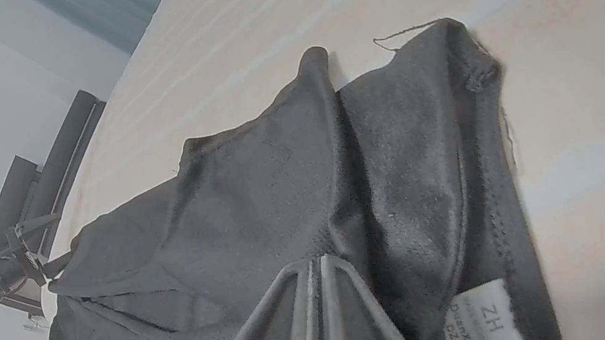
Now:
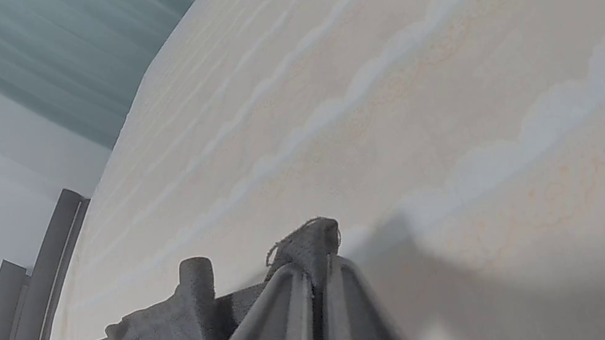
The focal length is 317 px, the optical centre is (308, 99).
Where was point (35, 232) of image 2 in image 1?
[50, 131]
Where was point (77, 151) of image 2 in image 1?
[96, 56]
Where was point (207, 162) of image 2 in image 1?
[266, 13]
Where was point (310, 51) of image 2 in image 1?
out of view
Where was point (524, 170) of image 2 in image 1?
out of view
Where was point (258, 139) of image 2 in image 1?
out of view
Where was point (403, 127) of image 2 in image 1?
out of view
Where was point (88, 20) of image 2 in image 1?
out of view
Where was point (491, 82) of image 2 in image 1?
out of view
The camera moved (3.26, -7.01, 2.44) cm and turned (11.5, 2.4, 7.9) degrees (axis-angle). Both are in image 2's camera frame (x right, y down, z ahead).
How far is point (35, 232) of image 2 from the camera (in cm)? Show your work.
In image 1: (50, 131)
Lens distortion: too large to triangulate
Estimated depth ~ 166.6 cm
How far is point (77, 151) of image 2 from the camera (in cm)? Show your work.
In image 1: (96, 56)
Lens distortion: too large to triangulate
Estimated depth ~ 214.5 cm
